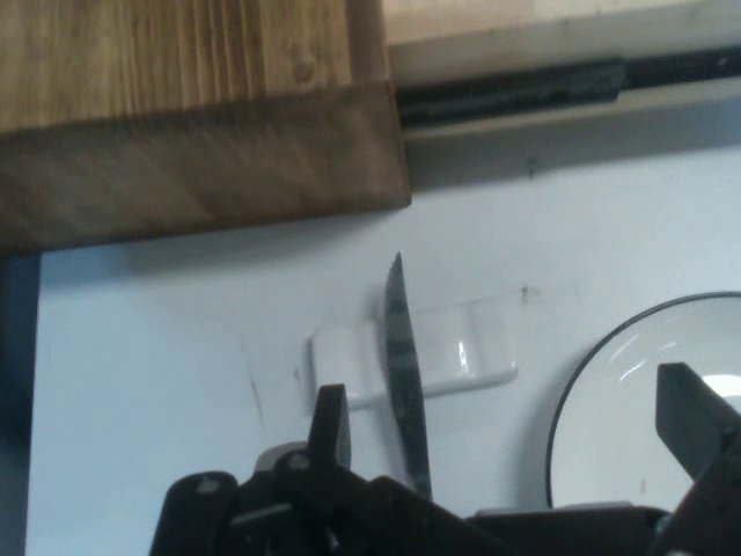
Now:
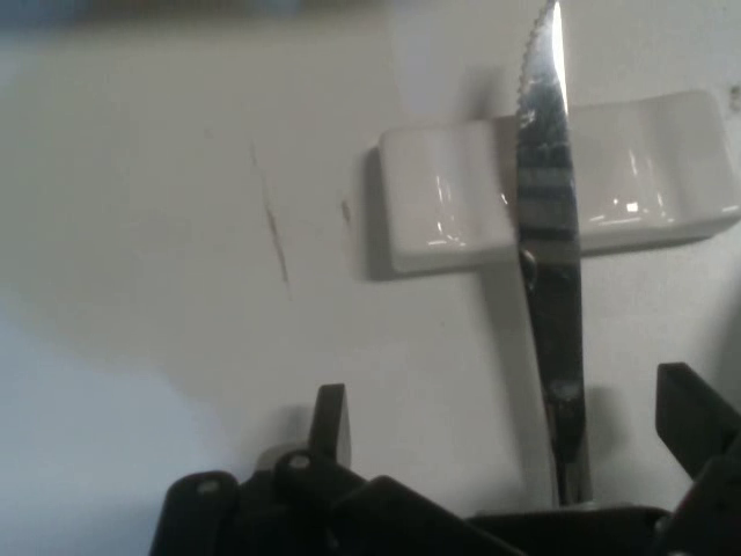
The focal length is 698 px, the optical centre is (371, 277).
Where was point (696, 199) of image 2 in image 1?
[491, 361]
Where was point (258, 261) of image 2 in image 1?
[246, 408]
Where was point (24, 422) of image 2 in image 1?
[111, 514]
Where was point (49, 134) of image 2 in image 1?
[124, 339]
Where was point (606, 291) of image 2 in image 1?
[452, 415]
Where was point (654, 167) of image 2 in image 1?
[467, 343]
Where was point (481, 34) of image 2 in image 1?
[374, 262]
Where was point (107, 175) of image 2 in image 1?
[157, 361]
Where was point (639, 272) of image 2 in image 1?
[472, 403]
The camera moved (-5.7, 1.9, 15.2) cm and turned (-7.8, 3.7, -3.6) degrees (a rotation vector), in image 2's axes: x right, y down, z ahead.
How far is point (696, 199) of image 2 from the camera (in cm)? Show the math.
In image 1: (491, 361)
Lens distortion: small
Corrected for the turn = (491, 361) rotated by (7.8, -3.7, 3.6) degrees = (442, 271)
Parallax in x = 442 - 696 = -254 px
Pixels from centre = 442 - 371 = 71 px
Depth = (focal length * move right - pixels from centre * move ahead) / parallax = (698 * (-5.7) - 71 * 15.2) / (-254) = (-3978.6 - 1079.2) / (-254) = -5057.8 / (-254) = 19.9 cm
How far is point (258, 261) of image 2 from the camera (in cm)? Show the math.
In image 1: (246, 408)
Lens distortion: small
Corrected for the turn = (246, 408) rotated by (7.8, -3.7, 3.6) degrees = (196, 303)
Parallax in x = 196 - 258 = -62 px
Pixels from centre = 196 - 371 = -175 px
Depth = (focal length * move right - pixels from centre * move ahead) / parallax = (698 * (-5.7) - (-175) * 15.2) / (-62) = (-3978.6 - (-2660)) / (-62) = -1318.6 / (-62) = 21.3 cm
